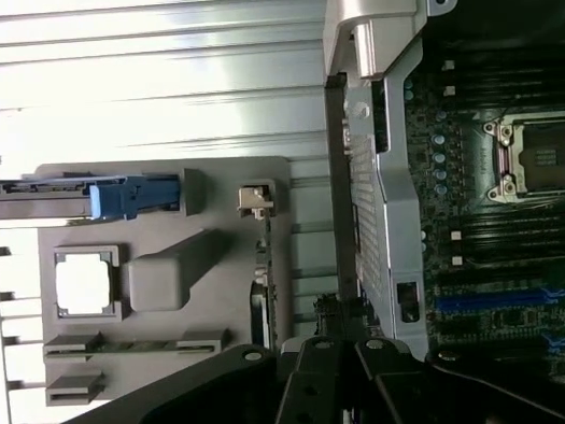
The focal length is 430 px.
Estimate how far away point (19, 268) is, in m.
0.371
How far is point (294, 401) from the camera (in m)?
0.081
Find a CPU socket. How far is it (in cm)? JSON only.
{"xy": [546, 150], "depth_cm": 35.0}
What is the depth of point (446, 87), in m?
0.333
